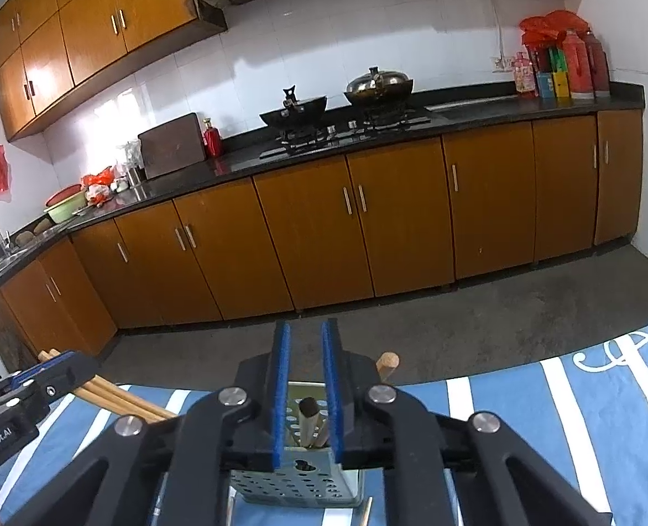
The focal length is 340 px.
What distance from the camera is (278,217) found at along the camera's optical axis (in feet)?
4.458

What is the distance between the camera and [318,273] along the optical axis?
1.483m

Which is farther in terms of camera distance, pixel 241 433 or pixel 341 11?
pixel 341 11

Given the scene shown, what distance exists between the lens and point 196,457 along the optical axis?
5.7 cm

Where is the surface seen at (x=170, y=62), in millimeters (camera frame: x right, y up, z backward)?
(-858, 1131, -1537)

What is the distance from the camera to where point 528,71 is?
1342 millimetres

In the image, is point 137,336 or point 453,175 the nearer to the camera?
point 453,175

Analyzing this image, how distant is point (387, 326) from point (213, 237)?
2.775 ft

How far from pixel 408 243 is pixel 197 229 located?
90.2 centimetres

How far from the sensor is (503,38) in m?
1.358

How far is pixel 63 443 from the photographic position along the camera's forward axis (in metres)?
0.371

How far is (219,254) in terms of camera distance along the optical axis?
1.460m

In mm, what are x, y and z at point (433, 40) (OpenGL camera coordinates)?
(590, 1144, -1422)

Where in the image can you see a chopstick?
[309,418]

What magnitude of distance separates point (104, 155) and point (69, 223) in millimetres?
558

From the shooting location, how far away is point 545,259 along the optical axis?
4.841 ft

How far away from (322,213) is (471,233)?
641 mm

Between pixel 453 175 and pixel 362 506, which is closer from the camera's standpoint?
pixel 362 506
